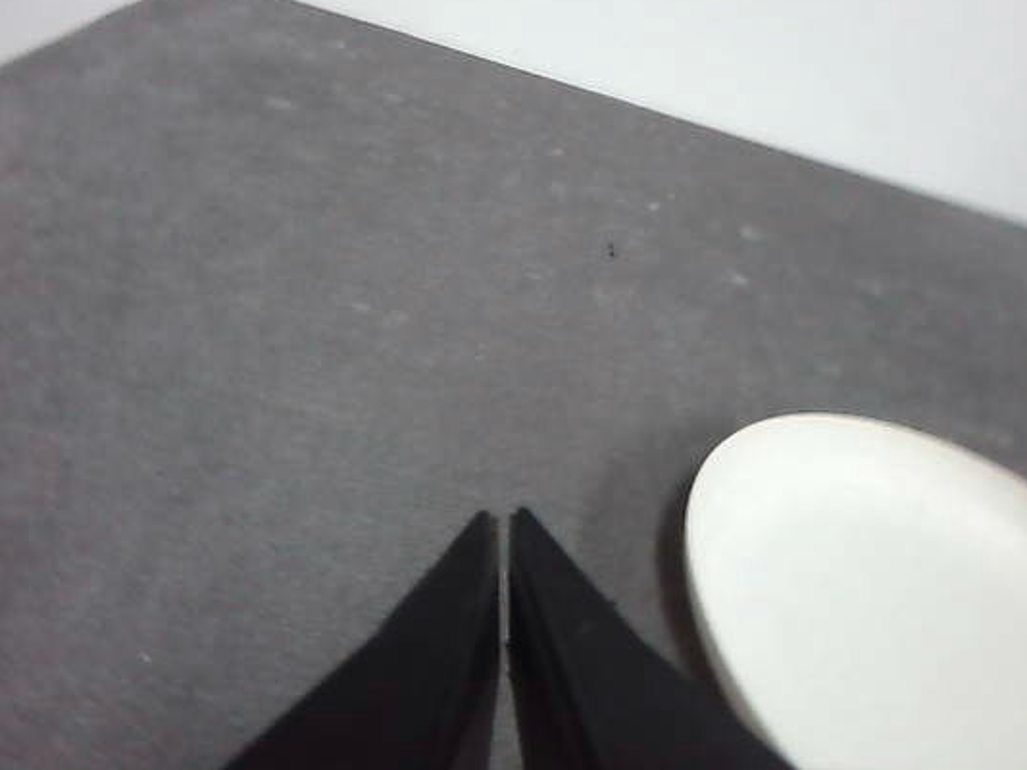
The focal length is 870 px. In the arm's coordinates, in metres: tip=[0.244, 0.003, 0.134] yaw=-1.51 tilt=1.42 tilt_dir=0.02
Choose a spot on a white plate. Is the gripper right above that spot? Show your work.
White plate: at (895, 605)
Going straight down, the gripper lands: below the image
Offset right in the image: about 0.173 m
Offset up in the image: about 0.129 m
Image right, in the arm's axes = (cos(yaw), sin(yaw)) = (cos(-1.51), sin(-1.51)) = (0.061, -0.998)
Image up, in the arm's axes = (-sin(yaw), cos(yaw)) = (0.998, 0.061)
Move = offset right * image right + offset up * image up = 0.173 * (0.061, -0.998) + 0.129 * (0.998, 0.061) = (0.139, -0.165) m
Target = tip + move = (0.244, 0.003) + (0.139, -0.165) = (0.383, -0.162) m
Length of the move = sqrt(0.139^2 + (-0.165)^2) = 0.216 m
Lined up (within 0.02 m)? 0.216 >= 0.02, so no
